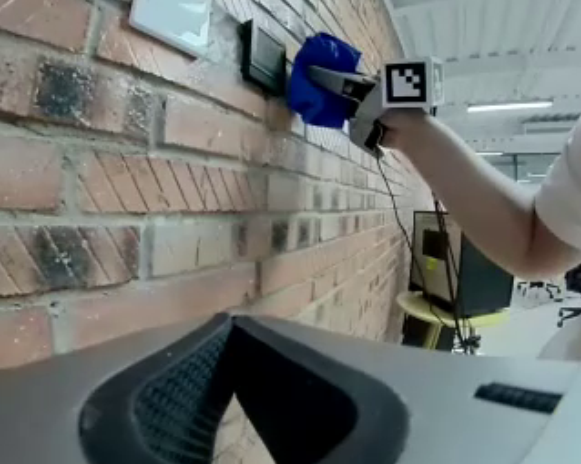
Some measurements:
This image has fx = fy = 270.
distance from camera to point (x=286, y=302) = 48.5 cm.
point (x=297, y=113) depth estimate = 42.1 cm.
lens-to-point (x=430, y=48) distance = 260.4 cm.
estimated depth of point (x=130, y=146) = 19.7 cm.
